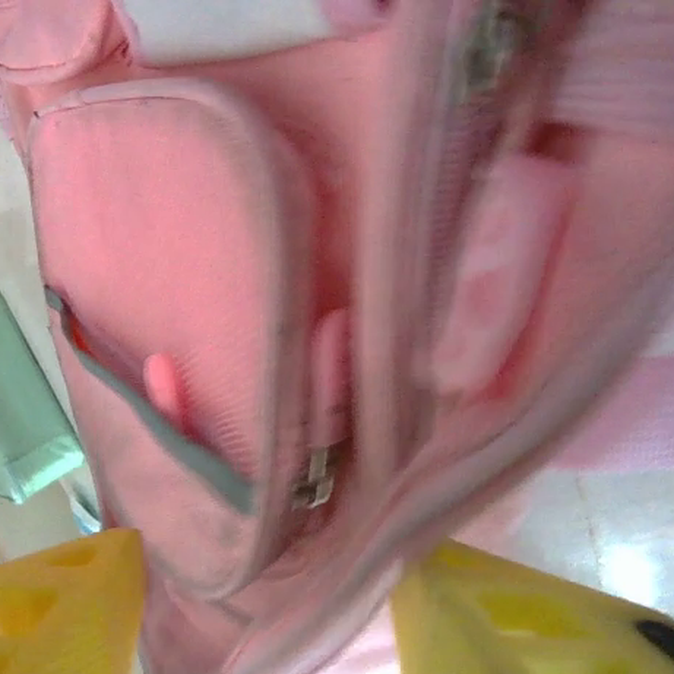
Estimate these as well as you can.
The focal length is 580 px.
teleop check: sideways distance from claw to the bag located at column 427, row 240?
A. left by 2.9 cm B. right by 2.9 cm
B
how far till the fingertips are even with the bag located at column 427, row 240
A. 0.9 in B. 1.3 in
B
